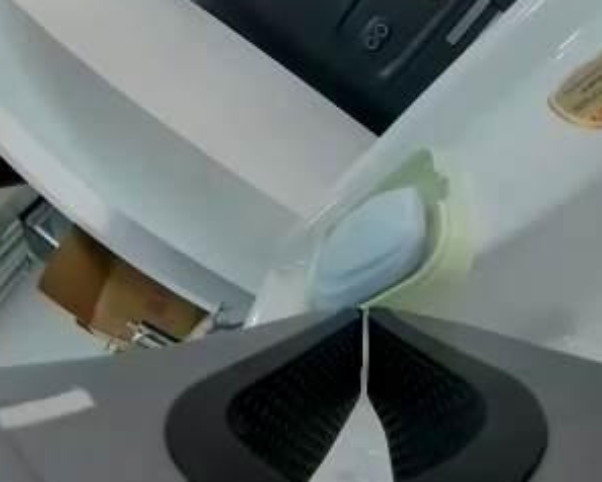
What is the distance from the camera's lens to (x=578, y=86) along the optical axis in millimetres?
79

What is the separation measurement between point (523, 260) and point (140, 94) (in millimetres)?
336

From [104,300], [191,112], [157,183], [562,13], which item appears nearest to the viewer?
[562,13]

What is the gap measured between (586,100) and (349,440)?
0.228m

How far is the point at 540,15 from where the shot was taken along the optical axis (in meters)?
0.090

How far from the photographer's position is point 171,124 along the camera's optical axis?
278mm

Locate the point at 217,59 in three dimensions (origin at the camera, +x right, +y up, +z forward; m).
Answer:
(-0.117, 0.226, 0.355)

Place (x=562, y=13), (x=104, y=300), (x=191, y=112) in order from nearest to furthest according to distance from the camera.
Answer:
(x=562, y=13), (x=191, y=112), (x=104, y=300)

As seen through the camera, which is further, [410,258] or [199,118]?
[199,118]

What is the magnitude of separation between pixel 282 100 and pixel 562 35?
0.343 meters

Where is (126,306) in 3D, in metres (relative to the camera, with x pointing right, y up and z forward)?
(-0.693, -0.280, 1.223)

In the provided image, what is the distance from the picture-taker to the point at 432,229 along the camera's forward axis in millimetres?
122

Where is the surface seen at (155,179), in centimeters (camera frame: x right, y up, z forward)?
(-16.5, 6.3, 33.7)

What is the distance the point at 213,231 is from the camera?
0.374m

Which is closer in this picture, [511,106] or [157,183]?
[511,106]

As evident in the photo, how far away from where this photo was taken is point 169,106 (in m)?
0.286

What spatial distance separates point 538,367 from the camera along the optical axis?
64mm

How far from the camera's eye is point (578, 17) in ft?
0.252

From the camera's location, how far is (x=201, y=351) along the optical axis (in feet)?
0.283

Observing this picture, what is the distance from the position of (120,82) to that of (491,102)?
0.324 m

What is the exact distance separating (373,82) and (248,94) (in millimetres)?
217

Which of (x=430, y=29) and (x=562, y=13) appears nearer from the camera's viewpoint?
(x=562, y=13)

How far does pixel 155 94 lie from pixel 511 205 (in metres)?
0.323
